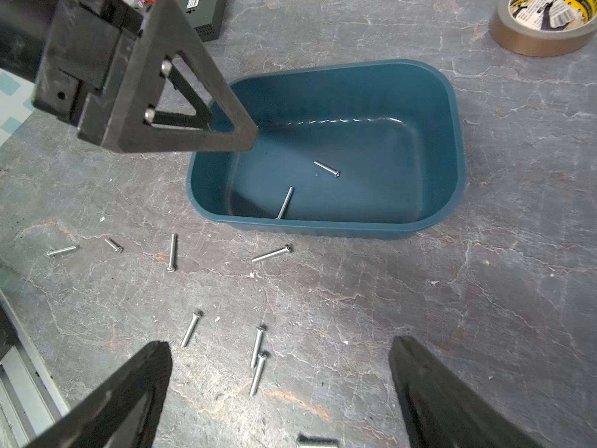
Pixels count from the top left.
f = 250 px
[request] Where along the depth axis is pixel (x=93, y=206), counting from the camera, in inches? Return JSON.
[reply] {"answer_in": 13.5}
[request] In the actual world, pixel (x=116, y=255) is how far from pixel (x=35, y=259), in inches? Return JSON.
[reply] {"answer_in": 5.4}
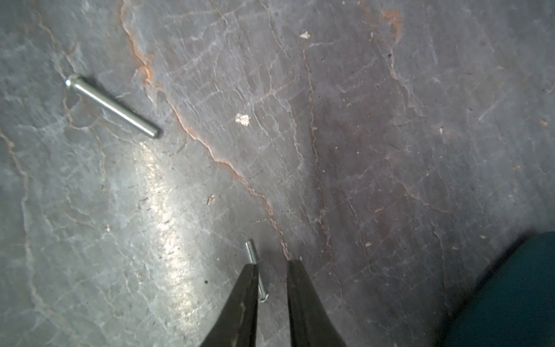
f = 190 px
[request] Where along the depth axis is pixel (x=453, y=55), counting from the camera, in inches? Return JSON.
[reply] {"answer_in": 5.2}
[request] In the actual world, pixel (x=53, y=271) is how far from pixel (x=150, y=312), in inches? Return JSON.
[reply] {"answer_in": 2.0}
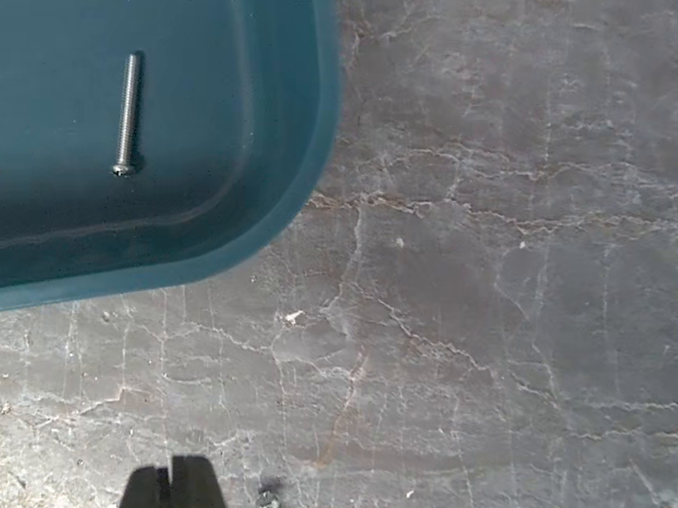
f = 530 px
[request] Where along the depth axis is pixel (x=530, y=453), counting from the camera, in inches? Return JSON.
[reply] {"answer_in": 9.2}
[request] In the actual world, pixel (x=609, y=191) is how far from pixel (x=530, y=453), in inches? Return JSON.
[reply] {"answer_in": 3.8}
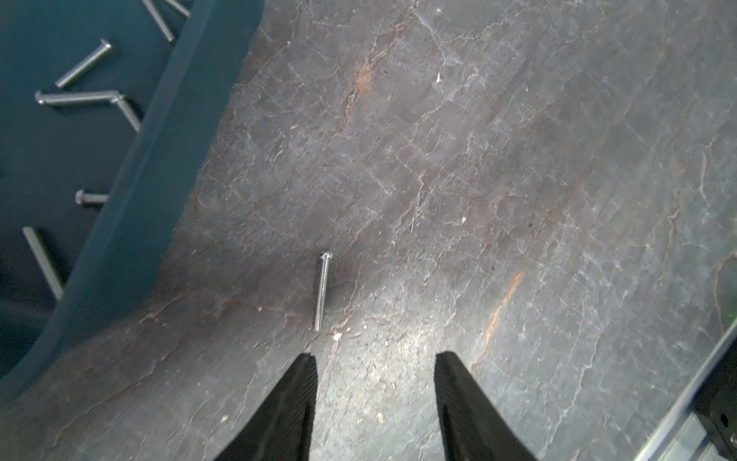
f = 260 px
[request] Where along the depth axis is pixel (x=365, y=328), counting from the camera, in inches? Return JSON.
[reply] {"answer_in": 6.3}
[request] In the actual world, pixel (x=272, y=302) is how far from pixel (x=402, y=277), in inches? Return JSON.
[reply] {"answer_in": 3.2}
